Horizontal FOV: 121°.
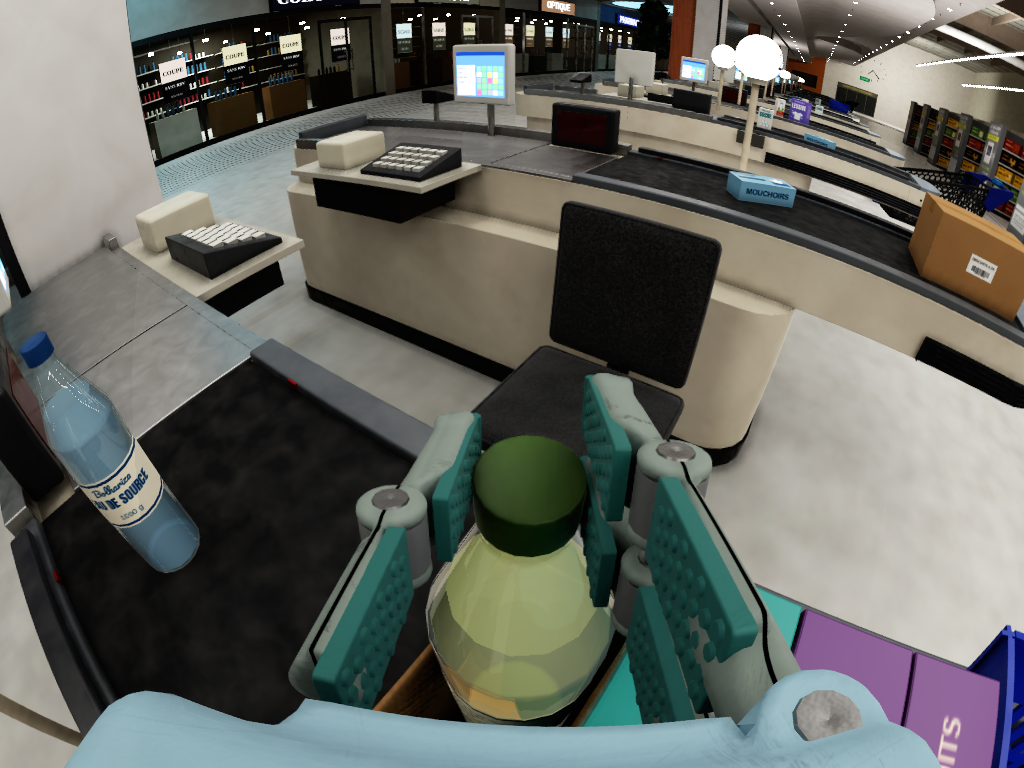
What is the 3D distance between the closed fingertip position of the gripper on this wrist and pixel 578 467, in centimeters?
1.3

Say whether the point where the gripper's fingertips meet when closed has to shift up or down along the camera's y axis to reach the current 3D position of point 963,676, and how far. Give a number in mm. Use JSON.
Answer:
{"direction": "down", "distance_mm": 102}

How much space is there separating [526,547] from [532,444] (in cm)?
2.9

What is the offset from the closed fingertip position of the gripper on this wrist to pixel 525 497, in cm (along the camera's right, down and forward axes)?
(-0.1, 0.6, -0.8)

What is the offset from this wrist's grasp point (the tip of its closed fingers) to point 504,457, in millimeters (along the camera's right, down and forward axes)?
(-7, -3, 2)

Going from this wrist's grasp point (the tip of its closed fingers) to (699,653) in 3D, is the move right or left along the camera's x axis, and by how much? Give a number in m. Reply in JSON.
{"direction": "right", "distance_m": 0.020}

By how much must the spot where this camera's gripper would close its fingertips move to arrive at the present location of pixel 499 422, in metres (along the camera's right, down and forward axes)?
(-0.036, 0.072, 1.061)

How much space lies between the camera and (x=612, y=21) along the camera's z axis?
61.829ft

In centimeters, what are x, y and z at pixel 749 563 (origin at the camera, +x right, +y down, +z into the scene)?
(75.7, 57.2, 134.2)

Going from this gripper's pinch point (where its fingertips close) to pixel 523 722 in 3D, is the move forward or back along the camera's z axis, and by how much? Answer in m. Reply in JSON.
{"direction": "forward", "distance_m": 0.059}

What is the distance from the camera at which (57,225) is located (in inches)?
42.23

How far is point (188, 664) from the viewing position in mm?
351

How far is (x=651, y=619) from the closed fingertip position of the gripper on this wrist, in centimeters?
5.6

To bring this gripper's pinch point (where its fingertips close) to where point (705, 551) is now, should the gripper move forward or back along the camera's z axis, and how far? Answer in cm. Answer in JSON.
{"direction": "back", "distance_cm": 6.8}

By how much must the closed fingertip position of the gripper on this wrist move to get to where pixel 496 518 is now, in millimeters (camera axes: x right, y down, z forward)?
(-9, 10, -12)

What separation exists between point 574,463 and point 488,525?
29 millimetres

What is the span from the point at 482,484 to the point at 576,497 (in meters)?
0.024

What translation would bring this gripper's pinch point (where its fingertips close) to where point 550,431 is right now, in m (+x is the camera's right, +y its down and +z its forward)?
(0.089, 0.092, 1.039)

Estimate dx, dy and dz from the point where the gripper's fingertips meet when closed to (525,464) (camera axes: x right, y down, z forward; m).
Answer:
(-0.001, -0.002, 0.001)

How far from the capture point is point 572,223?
1198 millimetres
